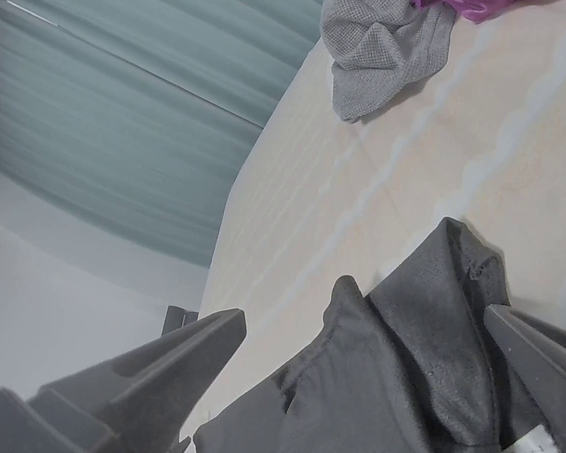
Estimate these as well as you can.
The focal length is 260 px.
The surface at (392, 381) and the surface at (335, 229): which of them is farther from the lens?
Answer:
Between the surface at (392, 381) and the surface at (335, 229), the object deeper in the scene is the surface at (335, 229).
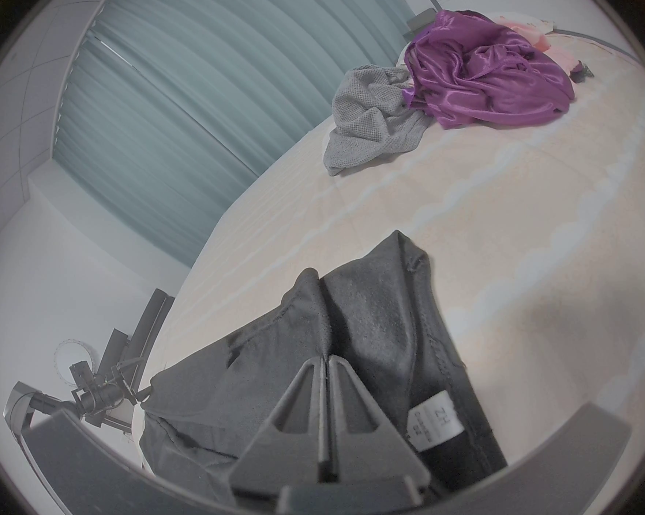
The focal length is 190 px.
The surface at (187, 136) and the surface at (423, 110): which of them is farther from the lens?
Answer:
Between the surface at (187, 136) and the surface at (423, 110), the object deeper in the scene is the surface at (187, 136).
